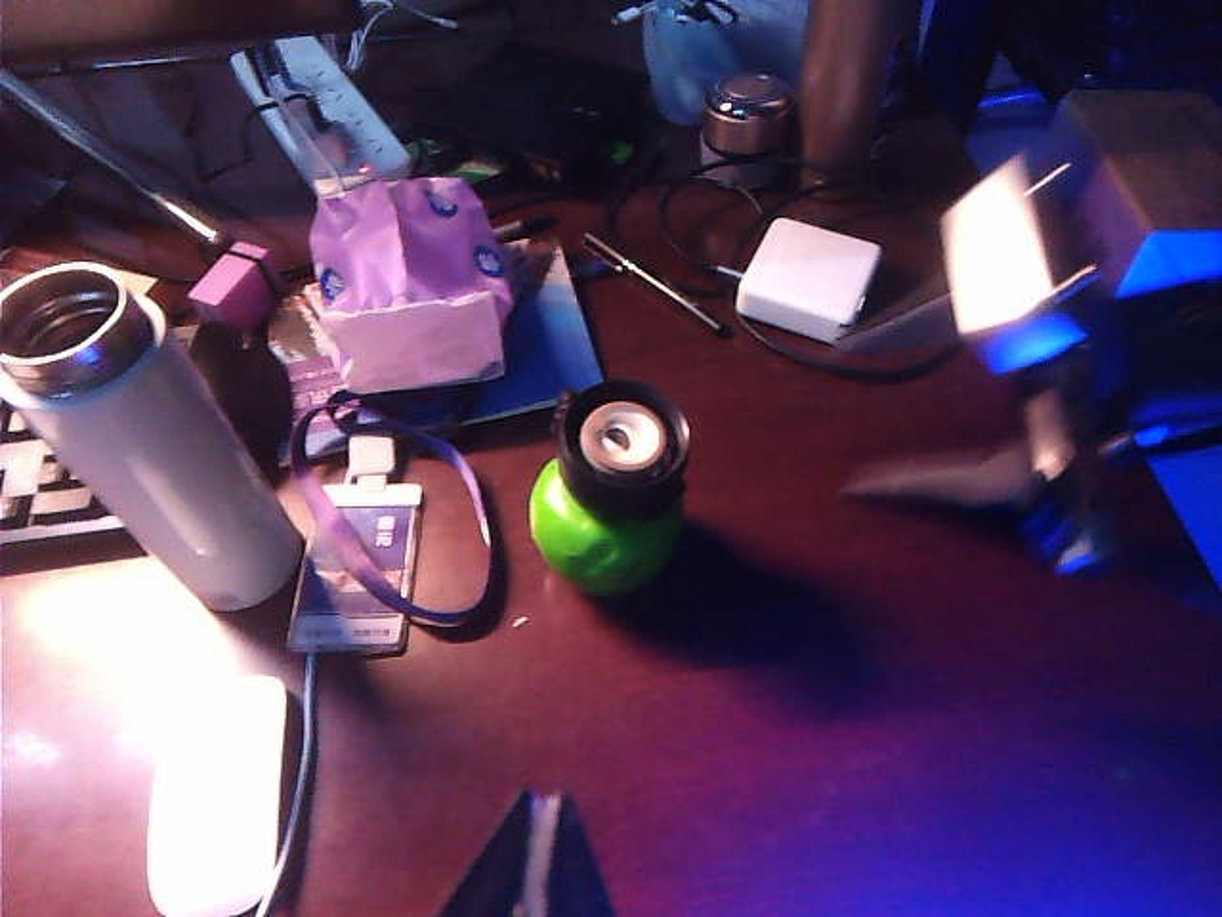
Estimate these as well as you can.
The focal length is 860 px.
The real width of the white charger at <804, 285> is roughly 7.9 centimetres.
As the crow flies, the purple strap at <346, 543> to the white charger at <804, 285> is 33.2 centimetres.
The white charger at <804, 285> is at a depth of 57.6 centimetres.
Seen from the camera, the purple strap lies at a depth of 49.3 centimetres.
